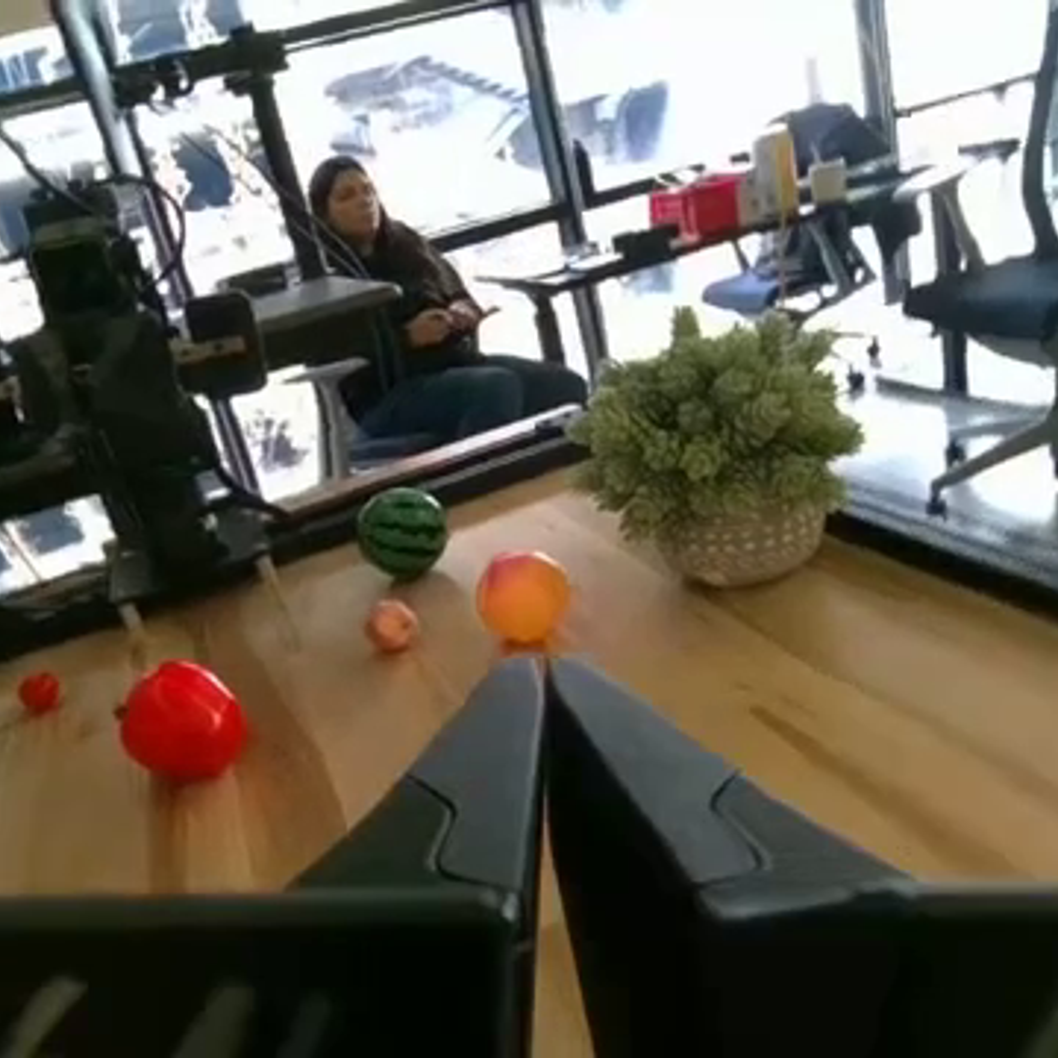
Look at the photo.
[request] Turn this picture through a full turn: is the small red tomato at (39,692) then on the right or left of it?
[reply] Left
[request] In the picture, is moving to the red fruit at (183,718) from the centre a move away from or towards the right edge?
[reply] Away from
